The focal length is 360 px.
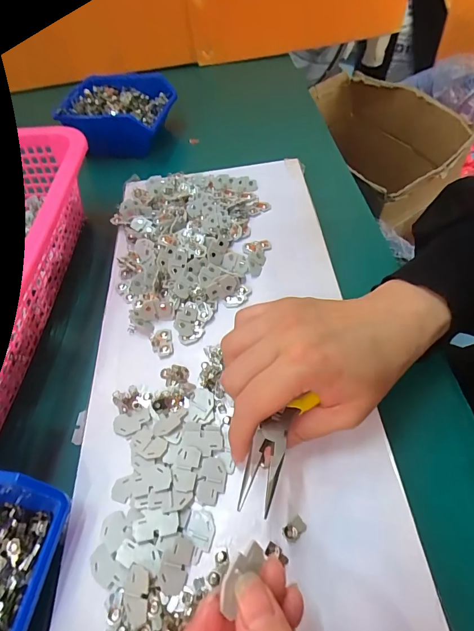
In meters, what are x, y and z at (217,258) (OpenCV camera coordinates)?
(-0.018, -0.052, 0.332)

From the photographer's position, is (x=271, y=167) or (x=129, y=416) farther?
(x=271, y=167)

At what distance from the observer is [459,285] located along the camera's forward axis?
0.882 ft

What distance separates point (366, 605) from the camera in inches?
7.30

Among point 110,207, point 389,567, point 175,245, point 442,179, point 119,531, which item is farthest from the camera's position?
point 442,179

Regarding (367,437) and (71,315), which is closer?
(367,437)

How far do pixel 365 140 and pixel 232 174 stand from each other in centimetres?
77.1

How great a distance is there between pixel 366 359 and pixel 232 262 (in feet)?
0.552

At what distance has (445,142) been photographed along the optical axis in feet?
2.901

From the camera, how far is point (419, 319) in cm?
22.9

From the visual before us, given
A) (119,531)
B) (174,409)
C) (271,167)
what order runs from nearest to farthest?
(119,531), (174,409), (271,167)

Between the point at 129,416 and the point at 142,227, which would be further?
the point at 142,227

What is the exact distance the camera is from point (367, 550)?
0.657 ft

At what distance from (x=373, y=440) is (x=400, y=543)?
56 millimetres

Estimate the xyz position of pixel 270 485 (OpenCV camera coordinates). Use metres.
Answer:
(0.017, 0.086, 0.184)

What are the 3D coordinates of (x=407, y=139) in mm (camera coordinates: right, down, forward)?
(439, -455, 939)

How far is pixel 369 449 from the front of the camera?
23.1 cm

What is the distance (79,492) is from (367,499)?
0.592 feet

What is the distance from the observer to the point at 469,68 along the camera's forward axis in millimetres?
1190

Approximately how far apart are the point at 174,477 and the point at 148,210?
0.266 m

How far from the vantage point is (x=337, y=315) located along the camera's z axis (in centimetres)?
22.1

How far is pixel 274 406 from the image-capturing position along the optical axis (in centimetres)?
19.9

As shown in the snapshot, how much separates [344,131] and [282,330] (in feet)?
3.331
